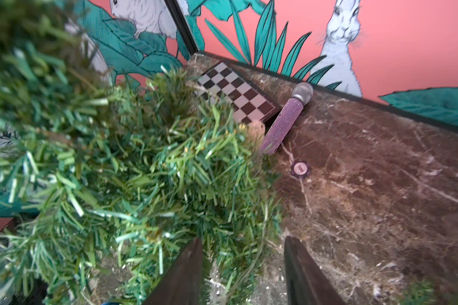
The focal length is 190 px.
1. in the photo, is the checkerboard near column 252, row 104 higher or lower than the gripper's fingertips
In the photo, the checkerboard near column 252, row 104 appears higher than the gripper's fingertips.
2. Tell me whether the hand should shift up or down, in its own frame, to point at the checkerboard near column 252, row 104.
It's down in the gripper's frame.
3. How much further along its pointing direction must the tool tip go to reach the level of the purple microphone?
389mm forward.
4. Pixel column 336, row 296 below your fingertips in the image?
Yes.
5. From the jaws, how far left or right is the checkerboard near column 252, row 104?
It comes to 29mm right.
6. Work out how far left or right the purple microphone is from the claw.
Looks like 146mm right.
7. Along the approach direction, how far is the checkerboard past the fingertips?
414mm from the fingertips.
